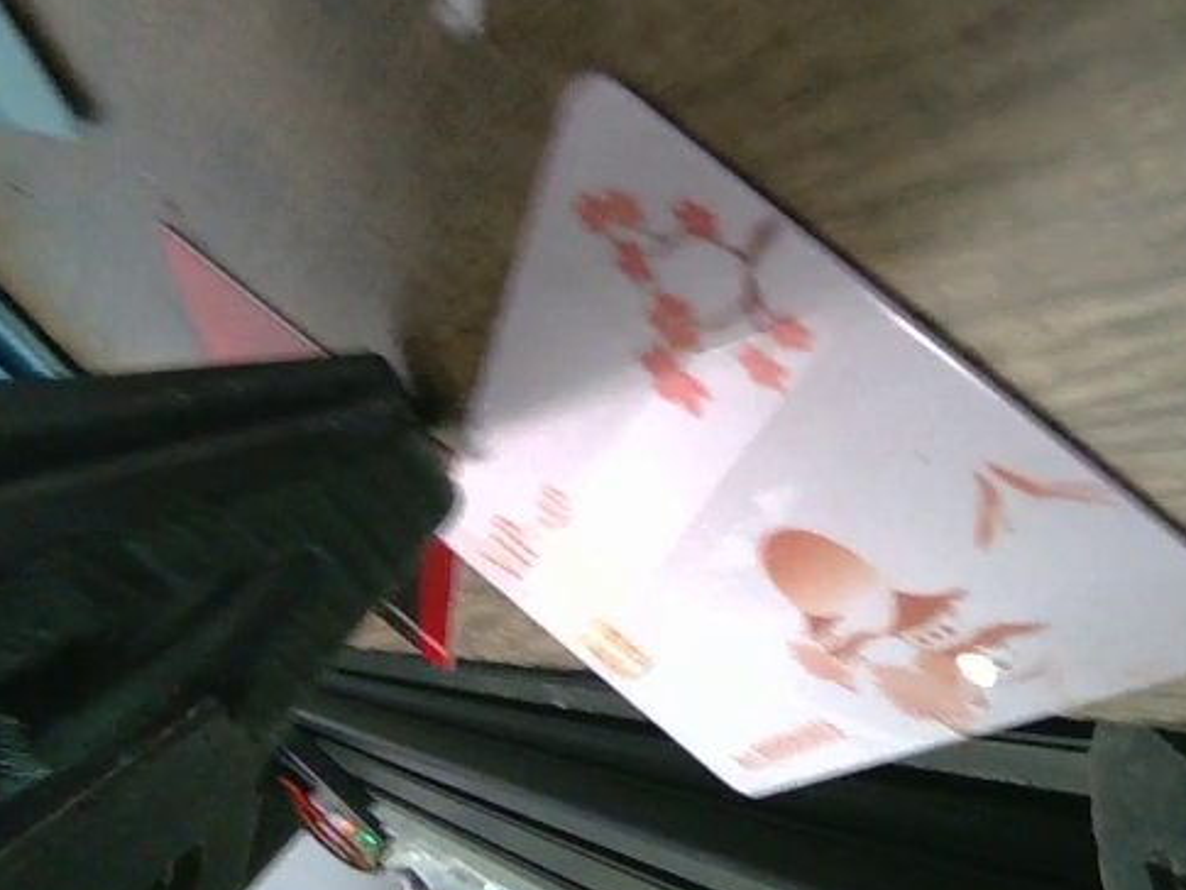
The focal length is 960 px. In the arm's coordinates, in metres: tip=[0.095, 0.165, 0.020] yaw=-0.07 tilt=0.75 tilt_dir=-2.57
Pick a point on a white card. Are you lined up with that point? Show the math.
White card: pixel (776, 514)
Where the gripper would land, going straight down: (741, 662)
Offset right in the image ≈ 0.001 m
Offset up in the image ≈ 0.028 m
Image right, in the arm's axes = (cos(yaw), sin(yaw)) = (cos(-0.07), sin(-0.07)) = (0.998, -0.070)
Image up, in the arm's axes = (-sin(yaw), cos(yaw)) = (0.070, 0.998)
Move = offset right × image right + offset up × image up = 0.001 × (0.998, -0.070) + 0.028 × (0.070, 0.998) = (0.003, 0.028) m
Goal = tip + move = (0.095, 0.165) + (0.003, 0.028) = (0.098, 0.193) m
Distance to move = √(0.003² + 0.028²) = 0.028 m
Lined up (within 0.02 m)? 0.028 ≥ 0.02, so no
